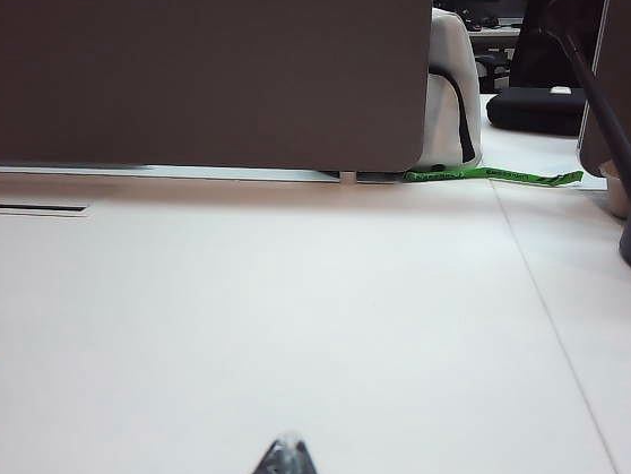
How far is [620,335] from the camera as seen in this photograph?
1.298 ft

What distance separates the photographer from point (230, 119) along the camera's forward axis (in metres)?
0.711

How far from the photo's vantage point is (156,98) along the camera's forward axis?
2.341 ft

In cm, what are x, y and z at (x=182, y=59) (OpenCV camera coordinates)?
(-17.3, -23.2, 68.5)

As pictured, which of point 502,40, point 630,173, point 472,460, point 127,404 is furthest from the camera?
point 502,40

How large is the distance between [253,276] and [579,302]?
296mm

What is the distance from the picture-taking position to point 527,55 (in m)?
3.113

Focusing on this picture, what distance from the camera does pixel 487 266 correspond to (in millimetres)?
505

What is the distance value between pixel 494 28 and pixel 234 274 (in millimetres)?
4607

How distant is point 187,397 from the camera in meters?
0.350

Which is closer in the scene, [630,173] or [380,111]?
[630,173]

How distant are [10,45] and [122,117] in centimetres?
16.7

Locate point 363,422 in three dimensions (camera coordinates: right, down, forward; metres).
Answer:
(0.030, 0.117, 0.323)

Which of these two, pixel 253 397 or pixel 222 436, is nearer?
pixel 222 436

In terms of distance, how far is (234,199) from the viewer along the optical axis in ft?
2.266

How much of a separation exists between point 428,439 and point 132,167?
662mm

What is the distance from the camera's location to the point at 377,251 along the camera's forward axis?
540mm

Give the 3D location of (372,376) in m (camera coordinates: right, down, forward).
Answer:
(0.040, 0.099, 0.362)

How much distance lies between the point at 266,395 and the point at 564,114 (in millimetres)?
846

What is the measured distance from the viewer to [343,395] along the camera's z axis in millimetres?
345

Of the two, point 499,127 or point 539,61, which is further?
point 539,61

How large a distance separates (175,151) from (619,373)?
60.7cm

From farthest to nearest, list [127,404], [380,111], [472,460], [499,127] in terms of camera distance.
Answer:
[499,127], [380,111], [127,404], [472,460]
